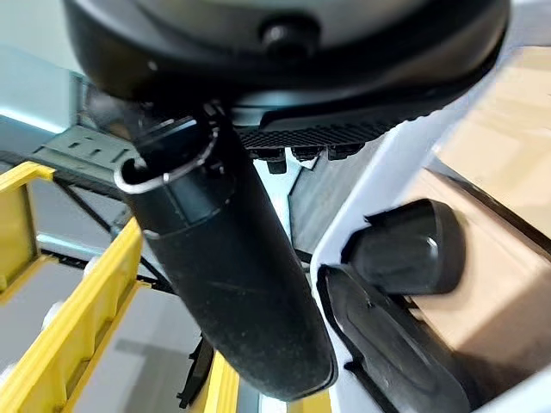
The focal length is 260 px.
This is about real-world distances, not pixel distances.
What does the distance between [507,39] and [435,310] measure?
15.86 inches

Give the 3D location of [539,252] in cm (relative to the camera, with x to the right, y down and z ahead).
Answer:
(28.7, 4.2, 27.6)

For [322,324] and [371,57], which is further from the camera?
[322,324]

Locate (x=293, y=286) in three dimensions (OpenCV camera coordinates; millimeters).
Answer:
(5, 20, 72)

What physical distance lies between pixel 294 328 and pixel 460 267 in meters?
0.352

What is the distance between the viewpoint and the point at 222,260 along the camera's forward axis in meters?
0.062

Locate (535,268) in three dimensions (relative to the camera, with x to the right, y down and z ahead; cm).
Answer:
(27.5, 5.7, 26.8)

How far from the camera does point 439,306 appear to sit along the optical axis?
35.1cm

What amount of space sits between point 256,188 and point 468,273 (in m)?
0.381

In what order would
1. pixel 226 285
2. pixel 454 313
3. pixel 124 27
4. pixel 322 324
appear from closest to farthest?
pixel 124 27 → pixel 226 285 → pixel 322 324 → pixel 454 313

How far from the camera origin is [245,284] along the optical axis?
0.213ft

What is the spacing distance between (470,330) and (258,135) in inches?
14.94

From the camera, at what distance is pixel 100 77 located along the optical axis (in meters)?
0.050

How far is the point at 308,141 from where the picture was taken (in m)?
0.078

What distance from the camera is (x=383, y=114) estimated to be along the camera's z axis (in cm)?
5.9

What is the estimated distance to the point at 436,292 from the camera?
343 millimetres

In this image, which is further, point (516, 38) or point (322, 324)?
point (516, 38)

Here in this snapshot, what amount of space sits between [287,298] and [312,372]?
0.033 metres

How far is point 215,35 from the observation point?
4.3 centimetres

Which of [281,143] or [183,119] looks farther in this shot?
[281,143]

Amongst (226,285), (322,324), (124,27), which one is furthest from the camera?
(322,324)

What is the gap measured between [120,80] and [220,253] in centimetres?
4.0

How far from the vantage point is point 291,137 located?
74mm
